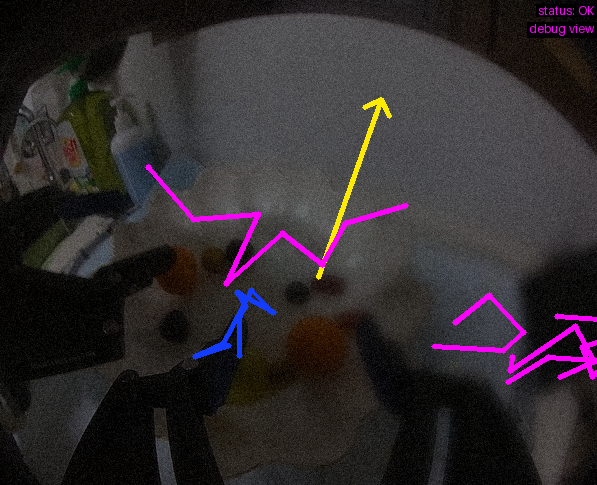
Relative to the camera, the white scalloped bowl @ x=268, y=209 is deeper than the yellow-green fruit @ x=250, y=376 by 5.0 inches.
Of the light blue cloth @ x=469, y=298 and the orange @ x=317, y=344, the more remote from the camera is the light blue cloth.
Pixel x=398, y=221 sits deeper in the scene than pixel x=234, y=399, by 5.0 inches.
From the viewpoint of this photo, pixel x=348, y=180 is 9.9 inches away.
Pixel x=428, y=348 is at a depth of 7.2 inches.
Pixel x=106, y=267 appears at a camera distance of 3.2 inches.
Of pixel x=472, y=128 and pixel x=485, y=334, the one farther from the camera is pixel x=485, y=334.
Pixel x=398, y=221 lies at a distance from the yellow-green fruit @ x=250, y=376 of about 8.8 inches.
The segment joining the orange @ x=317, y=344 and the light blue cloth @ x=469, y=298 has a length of 7.4 inches.
